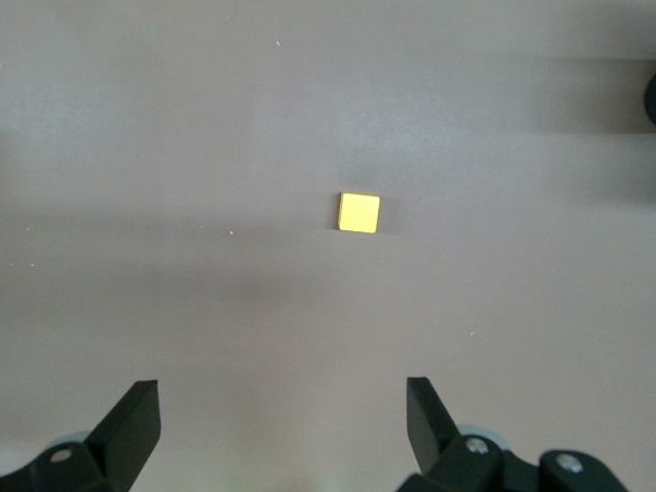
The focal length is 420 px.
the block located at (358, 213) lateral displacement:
Right by 7.9 cm
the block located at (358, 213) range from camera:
56.9 cm
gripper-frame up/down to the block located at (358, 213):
Up by 3.9 cm
